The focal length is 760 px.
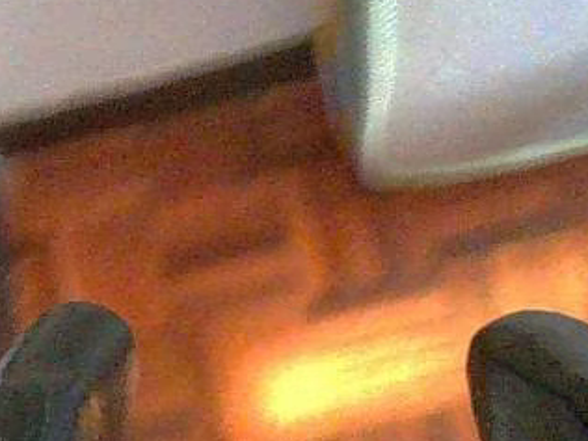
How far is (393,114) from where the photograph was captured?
1.800 feet

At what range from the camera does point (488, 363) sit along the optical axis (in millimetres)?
98

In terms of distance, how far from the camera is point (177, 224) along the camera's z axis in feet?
2.507

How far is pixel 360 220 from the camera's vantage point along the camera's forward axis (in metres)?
0.733

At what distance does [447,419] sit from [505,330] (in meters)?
0.592

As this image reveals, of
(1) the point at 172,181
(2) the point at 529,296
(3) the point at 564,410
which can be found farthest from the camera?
(1) the point at 172,181

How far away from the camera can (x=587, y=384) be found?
0.252 feet

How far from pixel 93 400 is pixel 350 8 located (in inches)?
14.97

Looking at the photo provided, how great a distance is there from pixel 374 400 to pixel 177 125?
350 mm

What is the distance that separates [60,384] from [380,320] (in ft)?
2.079

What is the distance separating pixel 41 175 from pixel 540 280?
51.1 centimetres

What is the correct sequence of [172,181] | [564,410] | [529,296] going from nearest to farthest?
1. [564,410]
2. [529,296]
3. [172,181]

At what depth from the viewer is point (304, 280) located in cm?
72.2

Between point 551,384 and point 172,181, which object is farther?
point 172,181

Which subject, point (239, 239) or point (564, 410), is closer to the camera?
point (564, 410)

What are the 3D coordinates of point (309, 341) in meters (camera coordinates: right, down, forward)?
(0.014, 0.113, 0.697)

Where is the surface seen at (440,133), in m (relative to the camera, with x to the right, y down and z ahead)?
(0.112, -0.067, 0.602)

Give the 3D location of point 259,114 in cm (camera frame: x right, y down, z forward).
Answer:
(-3.7, -10.8, 79.3)

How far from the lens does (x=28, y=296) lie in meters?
0.751

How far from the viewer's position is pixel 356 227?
73.2cm

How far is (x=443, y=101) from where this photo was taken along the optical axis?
1.781ft

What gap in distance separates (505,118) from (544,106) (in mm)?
29
